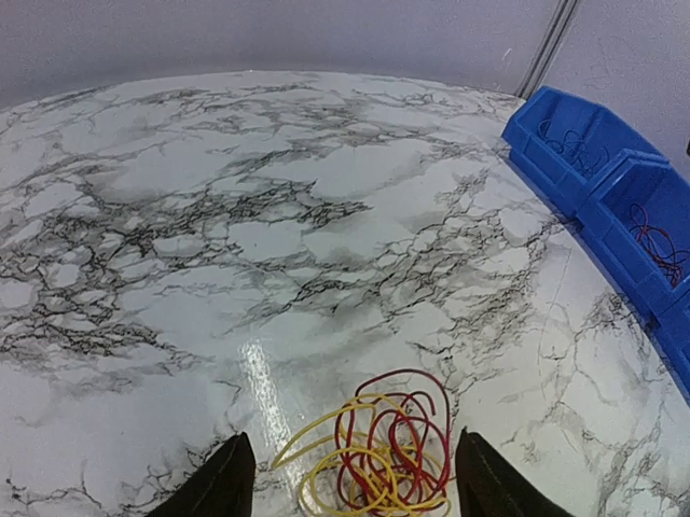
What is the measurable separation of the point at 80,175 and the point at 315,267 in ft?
0.799

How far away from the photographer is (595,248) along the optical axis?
1.179ft

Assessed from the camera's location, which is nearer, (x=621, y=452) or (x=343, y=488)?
(x=343, y=488)

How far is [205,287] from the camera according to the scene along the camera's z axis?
23.0cm

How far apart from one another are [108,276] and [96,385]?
8.1cm

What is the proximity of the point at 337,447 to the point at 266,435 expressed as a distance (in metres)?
0.039

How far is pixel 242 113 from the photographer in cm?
38.1

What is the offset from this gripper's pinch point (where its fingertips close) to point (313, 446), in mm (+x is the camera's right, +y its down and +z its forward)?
(-22, 45, 89)

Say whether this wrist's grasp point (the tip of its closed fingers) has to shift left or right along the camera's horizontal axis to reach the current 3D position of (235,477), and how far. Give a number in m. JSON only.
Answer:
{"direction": "left", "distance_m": 0.030}

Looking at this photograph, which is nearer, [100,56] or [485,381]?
[485,381]

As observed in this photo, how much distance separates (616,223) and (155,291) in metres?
0.435

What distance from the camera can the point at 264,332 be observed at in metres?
0.220

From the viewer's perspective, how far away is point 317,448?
182 millimetres

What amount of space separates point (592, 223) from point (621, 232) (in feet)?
0.125

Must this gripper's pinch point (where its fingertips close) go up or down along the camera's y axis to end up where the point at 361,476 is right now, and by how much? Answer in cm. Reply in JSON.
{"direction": "down", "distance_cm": 5.3}

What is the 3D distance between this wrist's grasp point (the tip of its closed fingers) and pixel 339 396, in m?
0.114

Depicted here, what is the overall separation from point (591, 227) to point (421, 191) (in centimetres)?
20.5

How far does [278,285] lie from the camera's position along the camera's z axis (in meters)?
0.245

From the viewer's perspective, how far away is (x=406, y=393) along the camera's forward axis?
214mm

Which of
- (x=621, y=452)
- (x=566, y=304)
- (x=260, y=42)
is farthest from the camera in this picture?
(x=260, y=42)

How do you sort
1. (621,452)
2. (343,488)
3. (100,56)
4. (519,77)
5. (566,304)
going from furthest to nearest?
(519,77), (100,56), (566,304), (621,452), (343,488)

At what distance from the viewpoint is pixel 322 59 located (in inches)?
20.75

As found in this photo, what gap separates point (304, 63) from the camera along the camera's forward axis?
51.9cm

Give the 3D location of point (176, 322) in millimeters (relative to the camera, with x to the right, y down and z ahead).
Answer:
(-110, 36, 209)

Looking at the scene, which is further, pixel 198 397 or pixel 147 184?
pixel 147 184

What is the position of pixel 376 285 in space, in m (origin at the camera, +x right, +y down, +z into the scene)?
(0.018, 0.014, 0.265)

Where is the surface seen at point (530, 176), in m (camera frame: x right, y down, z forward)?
(0.235, -0.118, 0.429)
